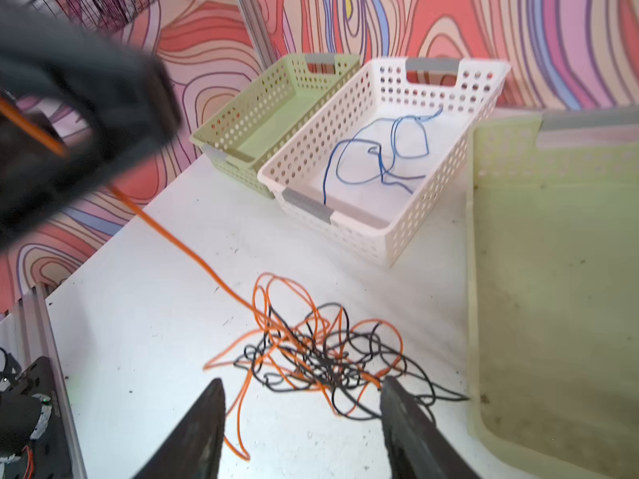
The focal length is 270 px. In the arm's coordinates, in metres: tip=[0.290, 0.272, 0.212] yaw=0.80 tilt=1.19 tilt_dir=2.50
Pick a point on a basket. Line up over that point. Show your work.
Basket: pixel (583, 216)
Going straight down, the gripper lands at: (365, 444)
Gap right in the image ≈ 0.260 m
Gap up in the image ≈ 0.172 m
Image right, in the arm's axes = (cos(yaw), sin(yaw)) = (cos(0.80), sin(0.80)) = (0.697, 0.717)
Image up, in the arm's axes = (-sin(yaw), cos(yaw)) = (-0.717, 0.697)
Move = gap right × image right + gap up × image up = 0.260 × (0.697, 0.717) + 0.172 × (-0.717, 0.697) = (0.058, 0.306) m
Target = tip + move = (0.290, 0.272) + (0.058, 0.306) = (0.348, 0.578) m
Length of the move = √(0.058² + 0.306²) = 0.311 m
Lined up before moving (within 0.02 m)? 0.311 ≥ 0.02, so no
